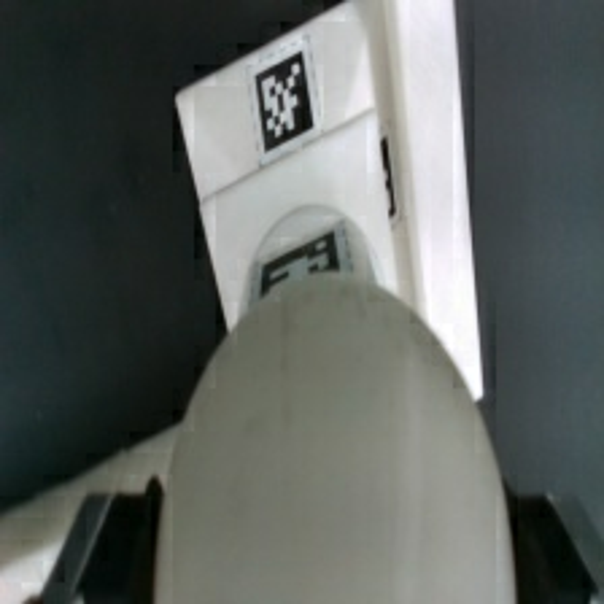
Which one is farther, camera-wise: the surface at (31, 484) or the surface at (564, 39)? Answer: The surface at (31, 484)
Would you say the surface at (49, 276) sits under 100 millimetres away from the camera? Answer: No
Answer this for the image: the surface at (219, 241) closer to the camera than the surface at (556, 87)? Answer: Yes
